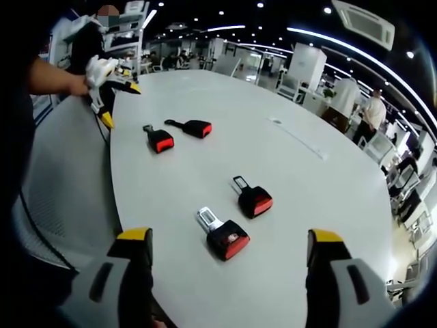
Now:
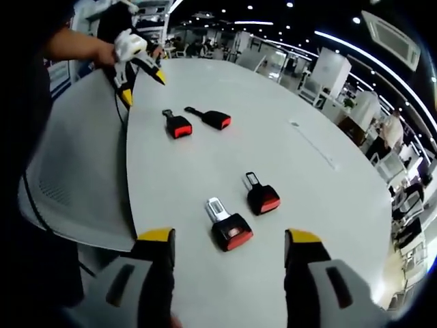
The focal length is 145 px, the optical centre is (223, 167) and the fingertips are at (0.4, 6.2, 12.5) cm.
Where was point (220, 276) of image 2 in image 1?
[223, 286]
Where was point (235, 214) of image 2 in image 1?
[229, 221]
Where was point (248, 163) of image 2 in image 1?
[234, 167]
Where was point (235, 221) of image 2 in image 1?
[230, 228]
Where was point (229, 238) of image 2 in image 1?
[226, 246]
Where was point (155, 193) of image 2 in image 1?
[144, 210]
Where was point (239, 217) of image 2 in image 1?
[232, 223]
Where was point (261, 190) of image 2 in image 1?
[251, 193]
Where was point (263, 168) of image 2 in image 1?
[250, 170]
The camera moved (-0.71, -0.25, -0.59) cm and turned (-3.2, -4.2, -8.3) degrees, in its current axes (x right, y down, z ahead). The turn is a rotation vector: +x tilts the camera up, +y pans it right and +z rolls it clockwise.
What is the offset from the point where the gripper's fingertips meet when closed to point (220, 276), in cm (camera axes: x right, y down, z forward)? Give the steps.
In image 1: (223, 286)
Lens distortion: too large to triangulate
Estimated depth ~ 16.3 cm
Right of the camera ~ -0.4 cm
Down from the camera ~ 15.4 cm
From the fingertips = (right, down, depth) - fingertips = (-0.4, 15.4, 16.3) - (0.4, 6.2, 12.5) = (-0.8, 9.2, 3.8) cm
Between the fingers? no
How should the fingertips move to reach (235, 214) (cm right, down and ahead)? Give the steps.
In image 1: (229, 221)
Lens distortion: small
With the camera's turn undone = (229, 221) rotated by (3.2, 4.2, 8.3) degrees = (232, 213)
Shift in x = 232 - 235 = -3 px, too small to triangulate
Estimated depth ~ 21.1 cm
Right of the camera ~ 1.9 cm
Down from the camera ~ 7.1 cm
From the fingertips = (right, down, depth) - fingertips = (1.9, 7.1, 21.1) - (0.4, 6.2, 12.5) = (1.5, 0.9, 8.6) cm
Between the fingers? no
